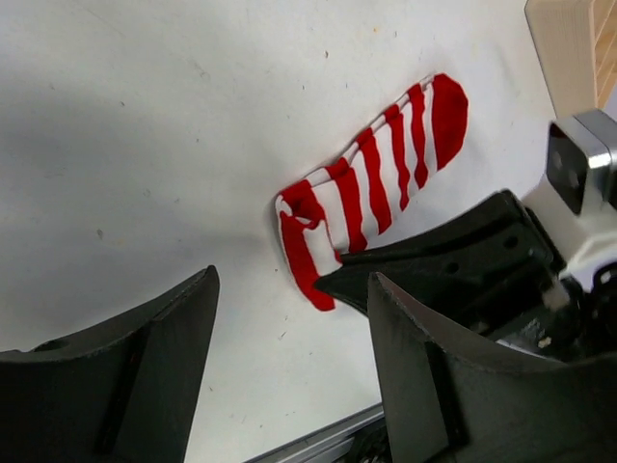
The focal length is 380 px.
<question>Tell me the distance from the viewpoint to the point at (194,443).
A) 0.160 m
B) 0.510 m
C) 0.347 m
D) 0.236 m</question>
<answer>D) 0.236 m</answer>
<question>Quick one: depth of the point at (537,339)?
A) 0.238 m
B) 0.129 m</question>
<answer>A) 0.238 m</answer>
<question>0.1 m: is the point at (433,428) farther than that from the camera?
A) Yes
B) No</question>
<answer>B) No</answer>
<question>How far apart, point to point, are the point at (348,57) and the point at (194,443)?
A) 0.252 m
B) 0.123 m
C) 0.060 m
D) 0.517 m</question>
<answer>A) 0.252 m</answer>
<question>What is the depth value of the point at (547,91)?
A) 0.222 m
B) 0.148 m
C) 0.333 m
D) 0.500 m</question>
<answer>D) 0.500 m</answer>
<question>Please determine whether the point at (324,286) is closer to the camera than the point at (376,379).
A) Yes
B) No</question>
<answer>A) Yes</answer>
